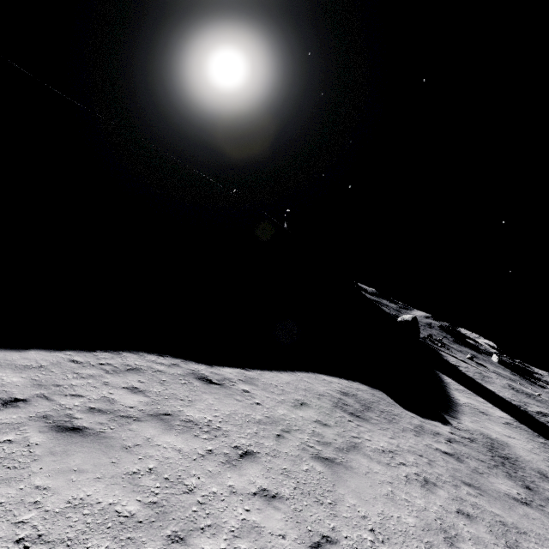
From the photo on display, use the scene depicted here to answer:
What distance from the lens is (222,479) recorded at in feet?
17.5

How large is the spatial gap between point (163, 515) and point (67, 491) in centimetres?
147

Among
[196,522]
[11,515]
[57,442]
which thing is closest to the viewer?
[11,515]

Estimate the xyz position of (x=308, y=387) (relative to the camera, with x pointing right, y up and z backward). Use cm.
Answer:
(146, -484, -1179)

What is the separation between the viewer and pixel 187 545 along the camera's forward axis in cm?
394

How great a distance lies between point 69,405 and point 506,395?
38707mm

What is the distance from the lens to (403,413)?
45.2 feet

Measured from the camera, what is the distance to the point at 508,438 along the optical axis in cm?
1770

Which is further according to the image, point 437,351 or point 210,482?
point 437,351

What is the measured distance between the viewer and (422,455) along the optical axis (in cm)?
967

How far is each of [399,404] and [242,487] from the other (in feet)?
41.4

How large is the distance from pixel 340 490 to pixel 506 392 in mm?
35116

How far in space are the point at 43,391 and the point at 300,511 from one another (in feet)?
19.4

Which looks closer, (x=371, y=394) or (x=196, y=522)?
(x=196, y=522)

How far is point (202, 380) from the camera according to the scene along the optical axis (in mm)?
8789

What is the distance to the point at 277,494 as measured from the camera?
5441 mm

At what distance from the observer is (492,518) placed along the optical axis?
7.61 metres

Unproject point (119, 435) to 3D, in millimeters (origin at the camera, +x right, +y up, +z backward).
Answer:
(-3102, -3223, -5500)

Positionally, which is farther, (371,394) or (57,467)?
(371,394)

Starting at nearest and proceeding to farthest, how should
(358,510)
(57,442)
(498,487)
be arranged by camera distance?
(57,442) → (358,510) → (498,487)

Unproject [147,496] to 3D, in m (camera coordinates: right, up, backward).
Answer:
(-2.06, -3.61, -4.47)

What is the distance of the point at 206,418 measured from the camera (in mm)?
7023

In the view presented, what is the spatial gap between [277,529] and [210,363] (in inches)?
246
